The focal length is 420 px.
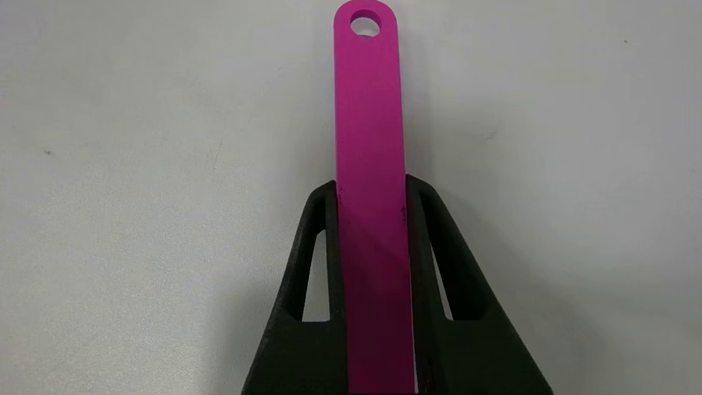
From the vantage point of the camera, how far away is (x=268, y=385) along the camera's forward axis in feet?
0.235

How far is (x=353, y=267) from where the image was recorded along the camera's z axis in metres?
0.115

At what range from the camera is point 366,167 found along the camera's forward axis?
0.401 ft

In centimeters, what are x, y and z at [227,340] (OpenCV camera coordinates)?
(-3.6, 4.1, 11.8)

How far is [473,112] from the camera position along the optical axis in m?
0.144

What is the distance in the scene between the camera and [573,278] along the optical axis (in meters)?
0.133

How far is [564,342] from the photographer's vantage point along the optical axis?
0.126 meters

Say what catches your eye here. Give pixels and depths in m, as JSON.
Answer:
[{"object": "pink strip", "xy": [371, 169], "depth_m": 0.122}]

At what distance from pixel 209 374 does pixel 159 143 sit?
72 mm

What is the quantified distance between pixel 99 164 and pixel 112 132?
1.1cm

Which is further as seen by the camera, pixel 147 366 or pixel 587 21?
pixel 587 21

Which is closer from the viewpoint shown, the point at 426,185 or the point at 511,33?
the point at 426,185

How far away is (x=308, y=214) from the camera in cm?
11.4

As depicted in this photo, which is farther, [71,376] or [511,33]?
[511,33]

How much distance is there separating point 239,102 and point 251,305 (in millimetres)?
65

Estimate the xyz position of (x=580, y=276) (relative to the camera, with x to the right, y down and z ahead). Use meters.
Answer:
(0.073, 0.025, 0.133)

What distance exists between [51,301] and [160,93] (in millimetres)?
71

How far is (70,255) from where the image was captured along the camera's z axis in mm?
120
